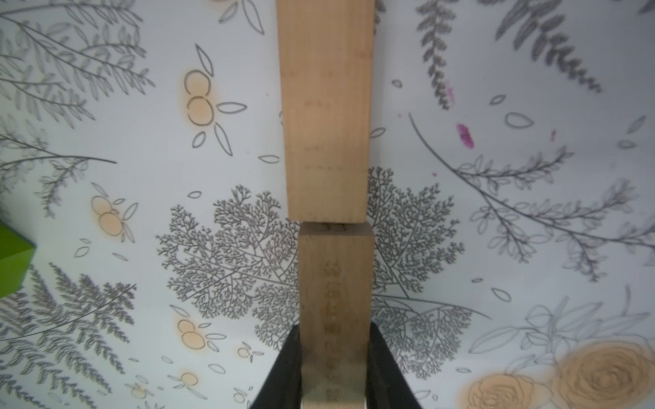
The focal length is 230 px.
The gripper tips — how far from the plain tan rectangular wooden block at <324, 29>? Answer: Close to 0.100 m.
